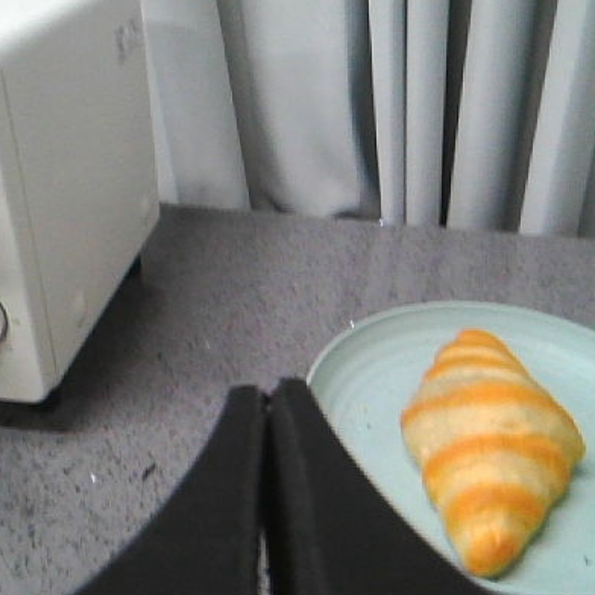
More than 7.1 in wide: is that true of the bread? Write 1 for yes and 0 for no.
0
